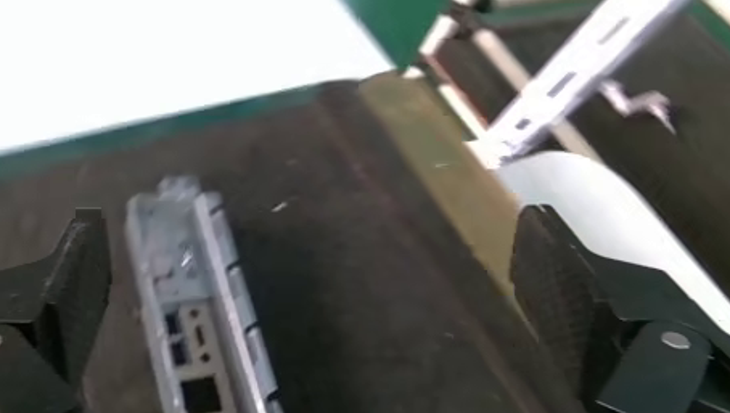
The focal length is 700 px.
Given 0.2 meters, is the dark floor at [375, 217] nearer the camera than that? Yes or no?
=> no
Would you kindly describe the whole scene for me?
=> Two black gripper fingers reach in from the lower corners over a dark, scuffed surface. A long grey channel-shaped piece lies on the left, while a pale slotted bar and a curved white piece are on the right. A bright white panel with a green edge fills the upper left.
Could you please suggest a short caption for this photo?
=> Gripper over a workshop-like surface
Tell me the distance from the viewpoint to pixel [687, 127].
=> 1.503 meters
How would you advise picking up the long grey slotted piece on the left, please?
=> Grip it gently across its long sides and keep it level while lifting.
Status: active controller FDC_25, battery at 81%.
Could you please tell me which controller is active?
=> The active controller is FDC_25.
distance camera pixel [372, 368]
=> 0.283 meters
